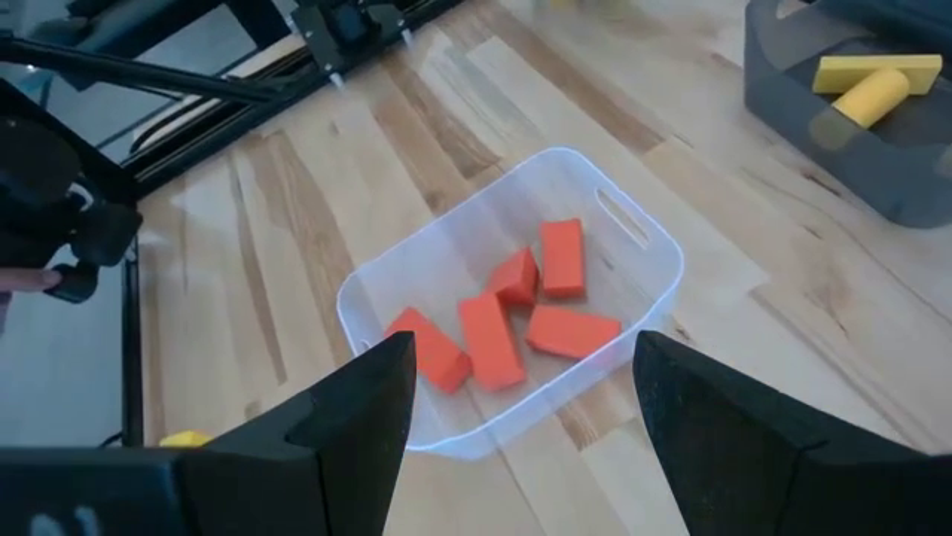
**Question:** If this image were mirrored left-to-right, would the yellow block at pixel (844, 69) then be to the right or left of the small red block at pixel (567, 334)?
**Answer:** left

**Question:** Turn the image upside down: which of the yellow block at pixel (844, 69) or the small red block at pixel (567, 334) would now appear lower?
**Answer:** the yellow block

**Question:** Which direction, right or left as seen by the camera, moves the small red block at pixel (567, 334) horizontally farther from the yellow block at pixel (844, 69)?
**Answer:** left

